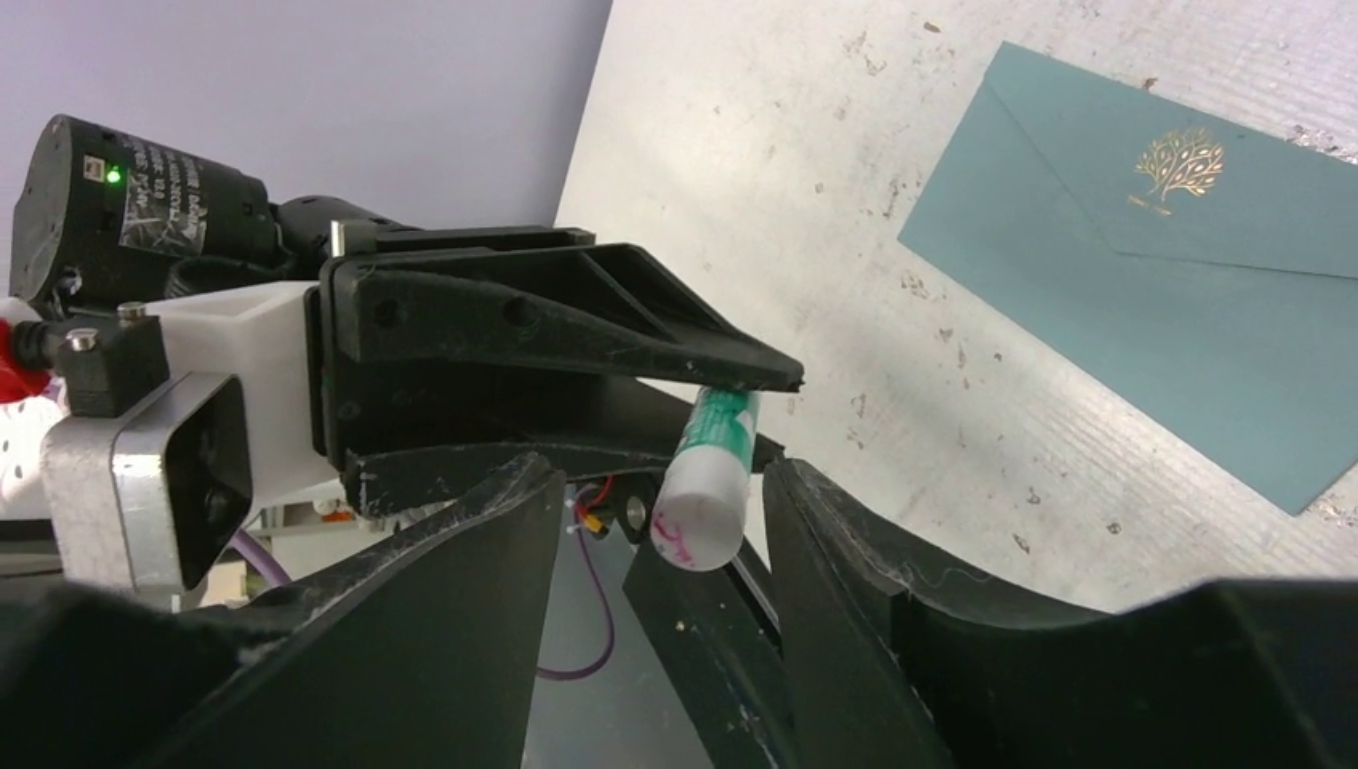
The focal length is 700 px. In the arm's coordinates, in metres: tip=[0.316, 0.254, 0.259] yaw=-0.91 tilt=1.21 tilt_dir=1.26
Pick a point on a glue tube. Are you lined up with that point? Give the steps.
Glue tube: at (705, 489)
Where the gripper would land if it went straight down: (700, 465)
Error right in the image ≈ 0.005 m
Error up in the image ≈ -0.005 m
Image right, in the arm's axes = (cos(yaw), sin(yaw)) = (cos(-0.91), sin(-0.91)) = (0.614, -0.790)
Image up, in the arm's axes = (-sin(yaw), cos(yaw)) = (0.790, 0.614)
Move = error right × image right + error up × image up = 0.005 × (0.614, -0.790) + (-0.005) × (0.790, 0.614) = (-0.001, -0.007) m
Goal = tip + move = (0.316, 0.254) + (-0.001, -0.007) = (0.315, 0.247) m
Length of the move = √((-0.001)² + (-0.007)²) = 0.007 m
Lined up (within 0.02 m)? 0.007 < 0.02, so yes
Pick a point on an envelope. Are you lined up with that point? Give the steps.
Envelope: at (1139, 225)
Where the gripper would land if it went straight down: (700, 465)
Error right in the image ≈ -0.008 m, after correcting for the viewing angle (in raw pixels, the point is right of the landing spot)
Error up in the image ≈ 0.087 m
Image right, in the arm's axes = (cos(yaw), sin(yaw)) = (cos(-0.91), sin(-0.91)) = (0.614, -0.790)
Image up, in the arm's axes = (-sin(yaw), cos(yaw)) = (0.790, 0.614)
Move = error right × image right + error up × image up = -0.008 × (0.614, -0.790) + 0.087 × (0.790, 0.614) = (0.064, 0.060) m
Goal = tip + move = (0.316, 0.254) + (0.064, 0.060) = (0.380, 0.314) m
Length of the move = √(0.064² + 0.060²) = 0.088 m
Lined up (within 0.02 m)? 0.088 ≥ 0.02, so no
